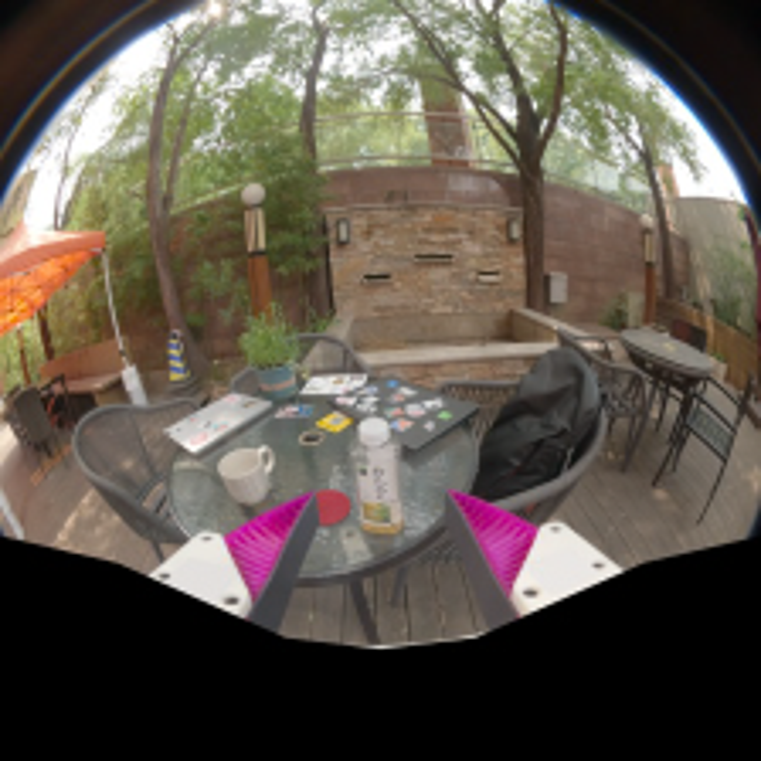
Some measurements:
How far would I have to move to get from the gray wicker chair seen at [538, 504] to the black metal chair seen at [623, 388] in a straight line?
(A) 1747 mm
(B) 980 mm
(B) 980 mm
